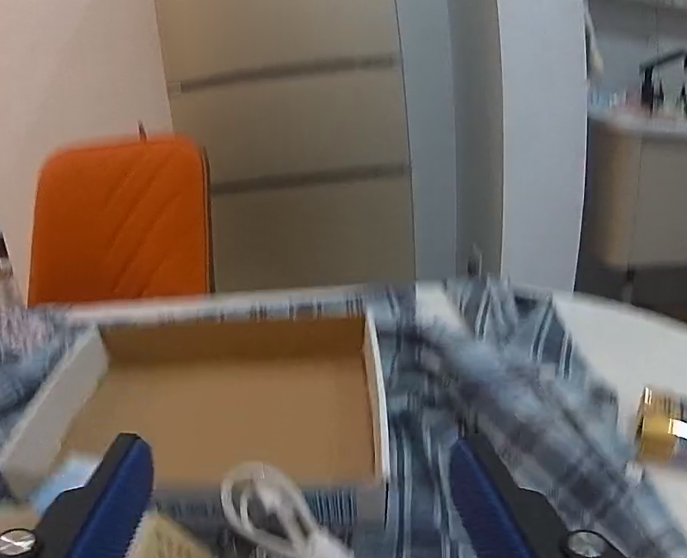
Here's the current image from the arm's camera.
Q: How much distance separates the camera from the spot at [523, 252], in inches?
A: 50.9
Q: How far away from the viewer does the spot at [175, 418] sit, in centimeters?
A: 35.3
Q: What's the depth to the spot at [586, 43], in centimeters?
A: 110.4
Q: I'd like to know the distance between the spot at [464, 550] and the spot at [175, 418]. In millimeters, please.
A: 228
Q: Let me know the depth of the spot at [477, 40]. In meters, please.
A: 1.228
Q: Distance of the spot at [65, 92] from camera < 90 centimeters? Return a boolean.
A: false
